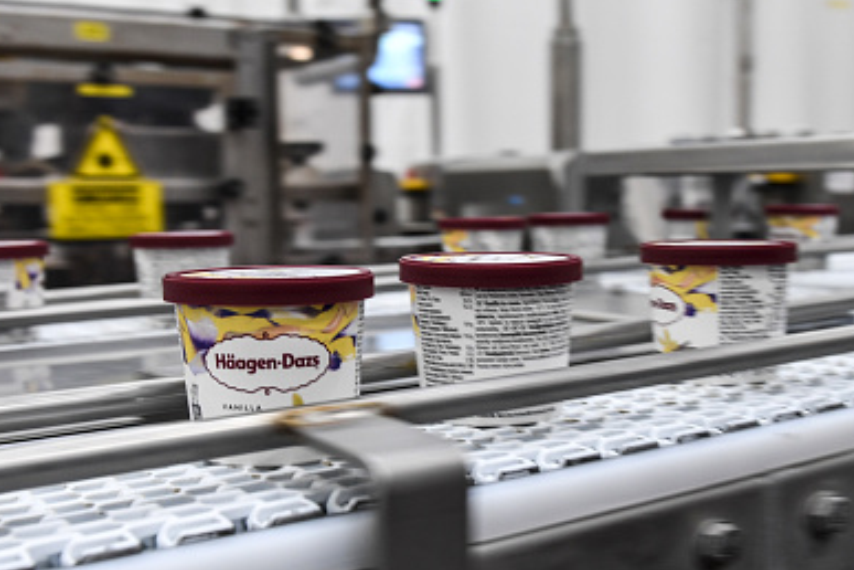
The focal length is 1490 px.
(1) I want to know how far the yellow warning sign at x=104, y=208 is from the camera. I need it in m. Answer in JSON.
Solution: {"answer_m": 1.81}
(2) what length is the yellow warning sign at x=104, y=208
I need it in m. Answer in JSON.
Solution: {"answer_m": 0.14}
